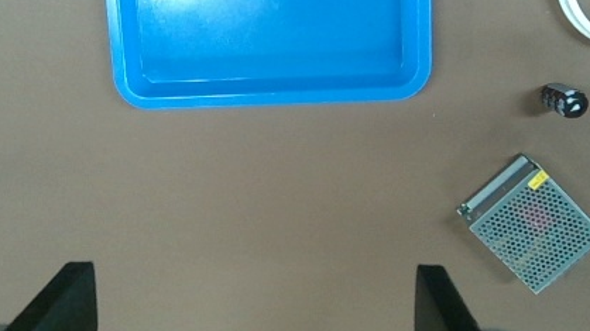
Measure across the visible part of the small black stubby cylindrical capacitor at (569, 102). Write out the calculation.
Real size: about 4.6 cm
Endpoints: (542, 91), (585, 109)
Size in pixels = sqrt((585 - 542)^2 + (109 - 91)^2) = 47 px
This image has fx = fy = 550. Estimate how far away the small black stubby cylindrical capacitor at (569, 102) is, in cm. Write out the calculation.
Distance from the camera = focal length * real size / size in pixels = 550 * 4.6 / 47 = 53.8 cm
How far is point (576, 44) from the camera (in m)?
0.585
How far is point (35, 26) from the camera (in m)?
0.607
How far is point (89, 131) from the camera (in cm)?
62.3
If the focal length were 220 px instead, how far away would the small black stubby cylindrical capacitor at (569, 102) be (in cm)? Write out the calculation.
Distance from the camera = focal length * real size / size in pixels = 220 * 4.6 / 47 = 21.5 cm
